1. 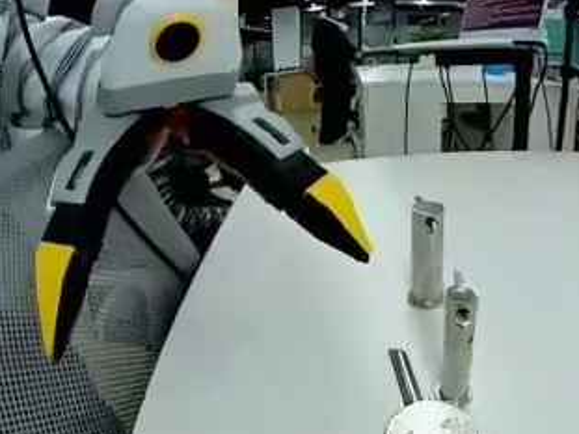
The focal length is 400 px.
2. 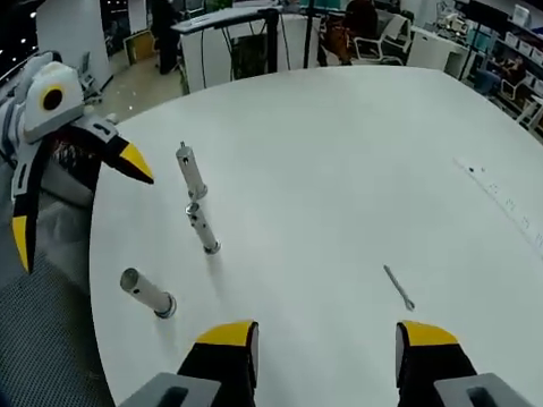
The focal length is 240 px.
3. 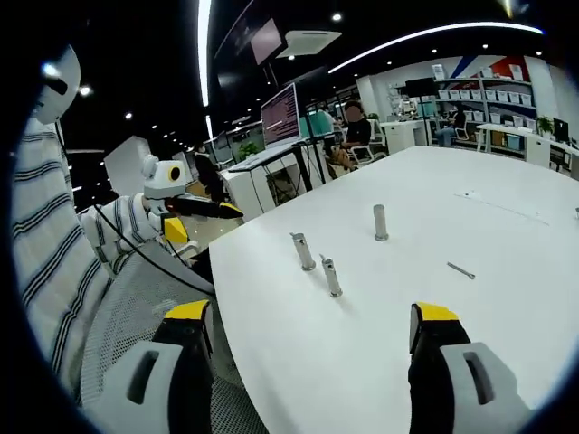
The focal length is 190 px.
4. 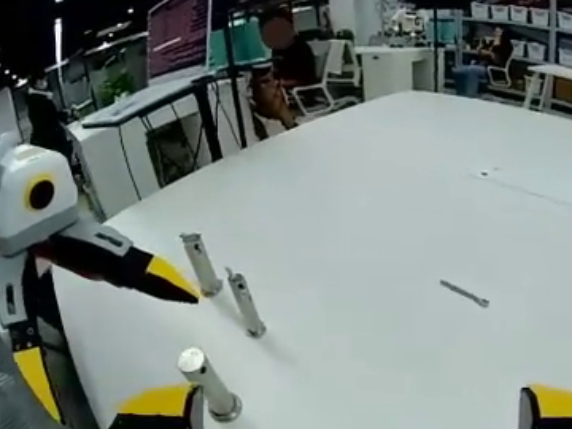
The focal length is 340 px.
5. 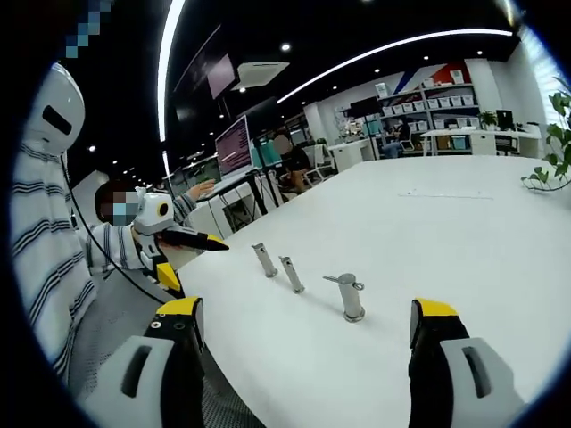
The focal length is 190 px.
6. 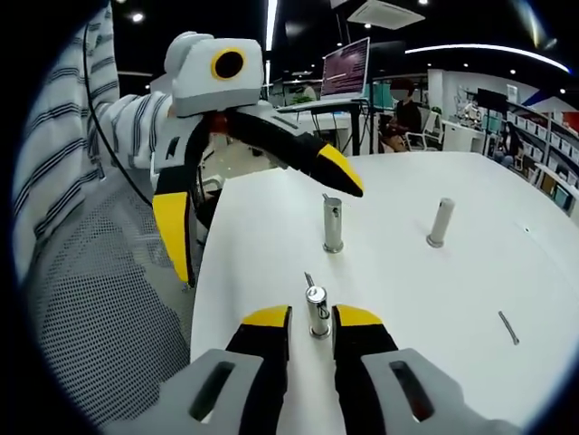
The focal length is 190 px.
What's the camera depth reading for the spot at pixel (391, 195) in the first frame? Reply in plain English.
That's 41.5 cm.
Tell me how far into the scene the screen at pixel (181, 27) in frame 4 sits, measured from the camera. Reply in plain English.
Estimated at 72.0 cm.
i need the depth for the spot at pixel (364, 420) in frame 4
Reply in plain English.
I'd say 19.3 cm.
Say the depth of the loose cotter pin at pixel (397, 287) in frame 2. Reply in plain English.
It's roughly 19.6 cm from the lens.
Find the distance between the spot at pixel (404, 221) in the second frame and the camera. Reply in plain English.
That's 24.5 cm.
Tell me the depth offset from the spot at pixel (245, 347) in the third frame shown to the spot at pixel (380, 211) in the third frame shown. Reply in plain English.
by 9.6 cm
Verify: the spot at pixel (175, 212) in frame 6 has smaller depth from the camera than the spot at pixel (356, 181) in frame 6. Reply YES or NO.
YES
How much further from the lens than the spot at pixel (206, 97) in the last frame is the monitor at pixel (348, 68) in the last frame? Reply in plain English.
About 41.2 cm.
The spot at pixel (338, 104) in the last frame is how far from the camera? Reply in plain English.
That's 50.7 cm.
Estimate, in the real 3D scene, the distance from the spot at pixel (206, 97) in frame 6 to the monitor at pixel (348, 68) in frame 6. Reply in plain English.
66.7 cm or so.
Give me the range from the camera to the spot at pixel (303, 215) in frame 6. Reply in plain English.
Depth: 30.5 cm.
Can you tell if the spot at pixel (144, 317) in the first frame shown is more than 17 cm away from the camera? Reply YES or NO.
YES
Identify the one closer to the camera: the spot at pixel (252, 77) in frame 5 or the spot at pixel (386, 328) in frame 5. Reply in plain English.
That's the spot at pixel (386, 328) in frame 5.
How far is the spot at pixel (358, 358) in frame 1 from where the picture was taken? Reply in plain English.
Depth: 20.2 cm.
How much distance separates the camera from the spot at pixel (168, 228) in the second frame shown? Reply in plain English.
26.2 cm or so.
